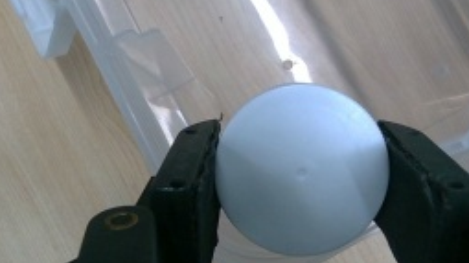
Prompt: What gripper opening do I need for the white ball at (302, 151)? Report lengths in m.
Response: ~0.038 meters

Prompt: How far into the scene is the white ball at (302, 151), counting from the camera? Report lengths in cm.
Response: ~8.6 centimeters

